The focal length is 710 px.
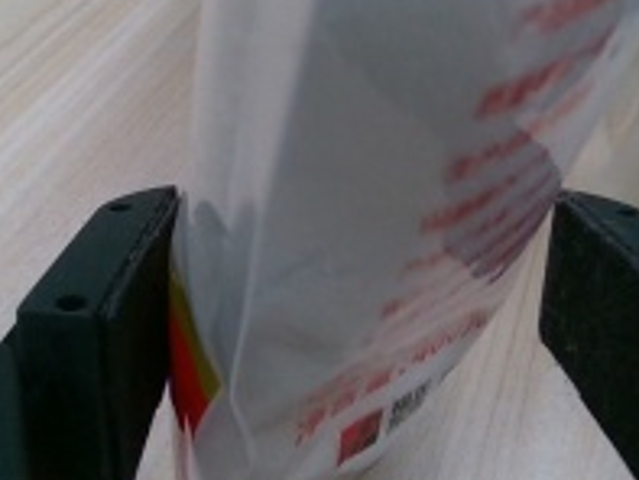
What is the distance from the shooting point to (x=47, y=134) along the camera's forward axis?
0.172m

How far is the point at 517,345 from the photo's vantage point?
0.499 feet

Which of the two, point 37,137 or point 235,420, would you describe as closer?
point 235,420

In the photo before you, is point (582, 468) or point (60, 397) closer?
point (60, 397)

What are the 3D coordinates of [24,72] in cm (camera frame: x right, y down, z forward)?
(-7.8, -4.4, 18.5)

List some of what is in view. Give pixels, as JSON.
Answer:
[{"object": "thin translucent bag", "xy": [410, 160]}]

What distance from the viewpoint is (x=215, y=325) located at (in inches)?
3.26

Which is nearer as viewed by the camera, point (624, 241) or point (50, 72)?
point (624, 241)

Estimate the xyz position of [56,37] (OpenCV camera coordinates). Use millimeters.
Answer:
(-73, -57, 196)

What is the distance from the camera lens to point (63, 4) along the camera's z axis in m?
0.206

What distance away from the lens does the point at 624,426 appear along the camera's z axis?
0.082 metres

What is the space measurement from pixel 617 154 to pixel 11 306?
0.531ft

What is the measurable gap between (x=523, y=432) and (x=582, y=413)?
0.57 inches

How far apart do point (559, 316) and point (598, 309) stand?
1.0 centimetres

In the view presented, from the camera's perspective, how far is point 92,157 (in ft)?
0.556

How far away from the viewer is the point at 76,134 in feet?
0.569

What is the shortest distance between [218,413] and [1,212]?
9.2cm

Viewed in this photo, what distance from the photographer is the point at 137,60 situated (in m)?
0.195
